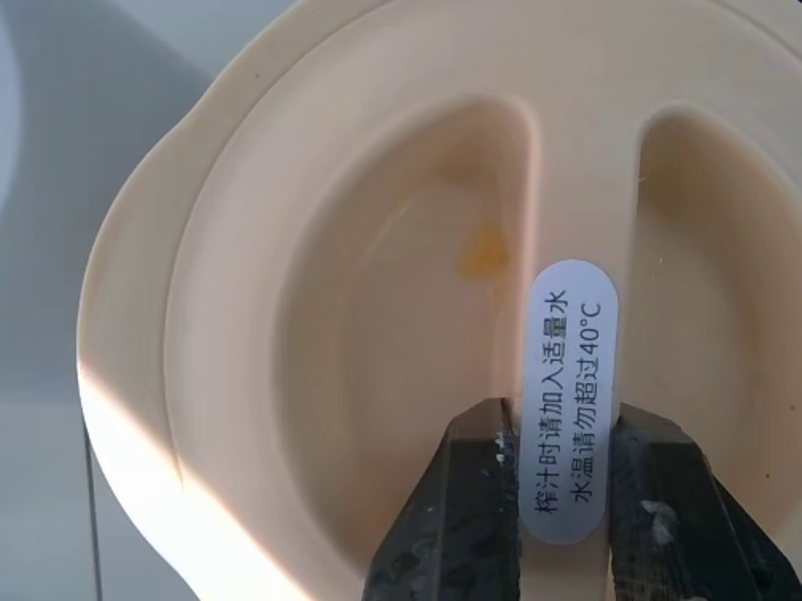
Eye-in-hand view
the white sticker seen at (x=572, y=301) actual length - 4.0cm.
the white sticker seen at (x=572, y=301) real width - 1.2cm.
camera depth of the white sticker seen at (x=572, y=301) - 8.8cm.
